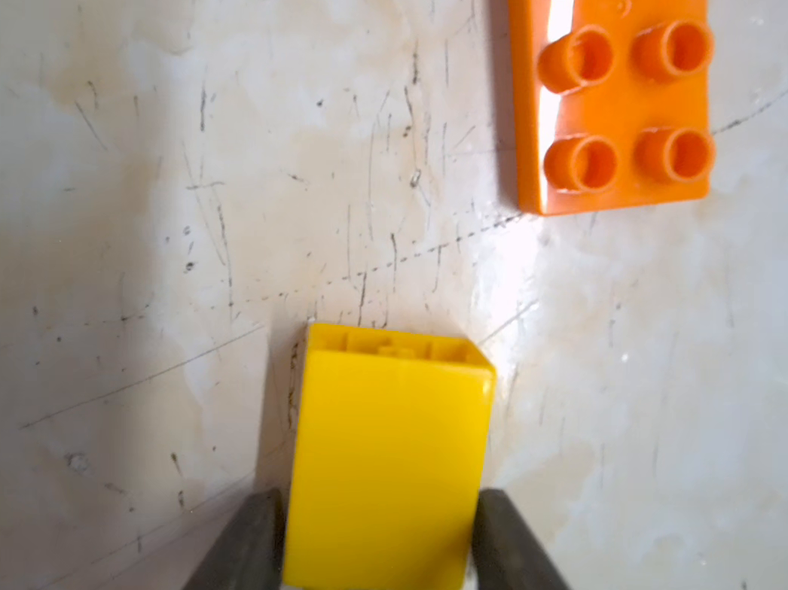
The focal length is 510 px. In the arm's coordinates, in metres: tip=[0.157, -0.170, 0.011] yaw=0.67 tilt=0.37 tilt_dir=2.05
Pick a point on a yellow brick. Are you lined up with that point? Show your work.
Yellow brick: at (387, 460)
Spot straight below the gripper: (367, 520)
Gap right in the image ≈ 0.003 m
Gap up in the image ≈ 0.018 m
Image right, in the arm's axes = (cos(yaw), sin(yaw)) = (cos(0.67), sin(0.67)) = (0.784, 0.621)
Image up, in the arm's axes = (-sin(yaw), cos(yaw)) = (-0.621, 0.784)
Move = gap right * image right + gap up * image up = 0.003 * (0.784, 0.621) + 0.018 * (-0.621, 0.784) = (-0.009, 0.016) m
New position = tip + move = (0.157, -0.170) + (-0.009, 0.016) = (0.148, -0.154) m
Distance to move = sqrt((-0.009)^2 + 0.016^2) = 0.018 m
Lined up (within 0.02 m)? 0.018 < 0.02, so yes
